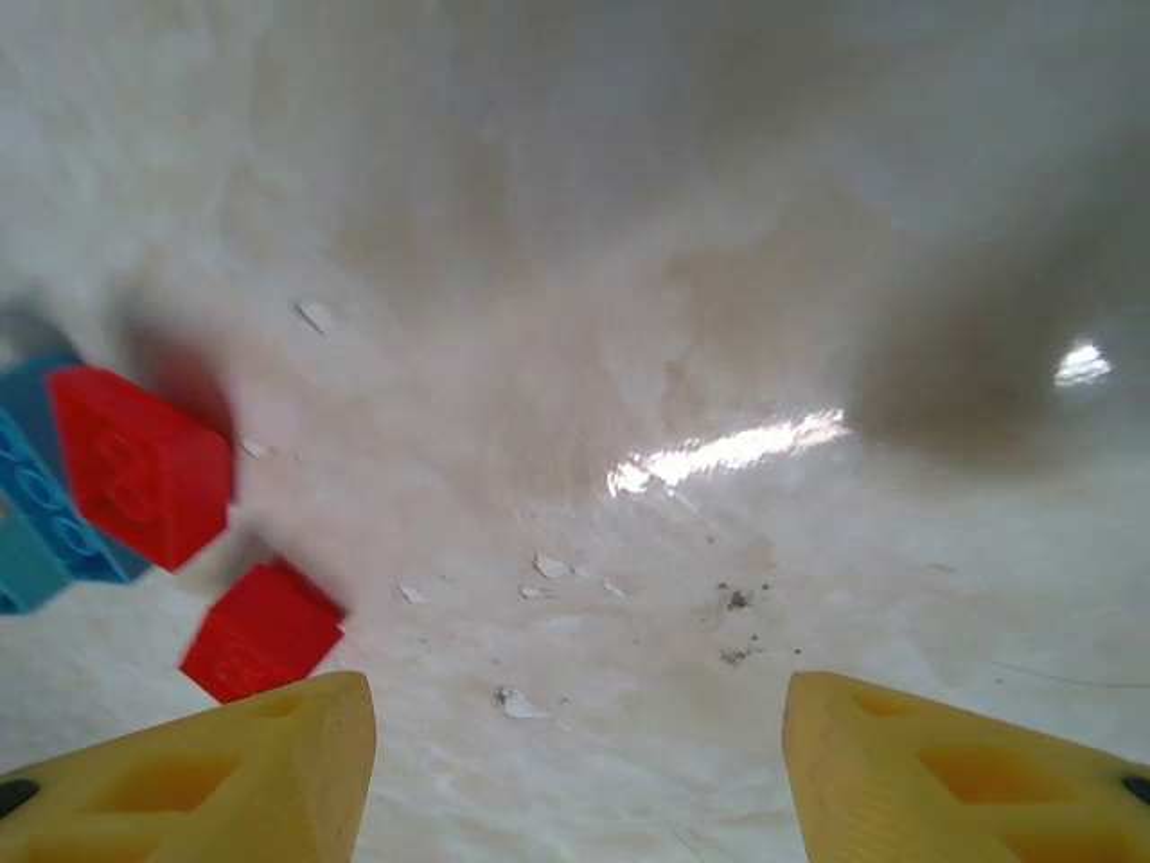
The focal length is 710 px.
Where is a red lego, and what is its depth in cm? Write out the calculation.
Pixel: (150, 468)
Edges: (56, 419), (225, 522)
Apparent size = sqrt((225 - 56)^2 + (522 - 419)^2) = 198 px
Actual size ≈ 4.6 cm
Distance = focal length * actual size / apparent size = 710 * 4.6 / 198 = 16.5 cm
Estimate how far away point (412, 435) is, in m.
0.153
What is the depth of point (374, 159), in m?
0.120
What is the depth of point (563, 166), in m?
0.108
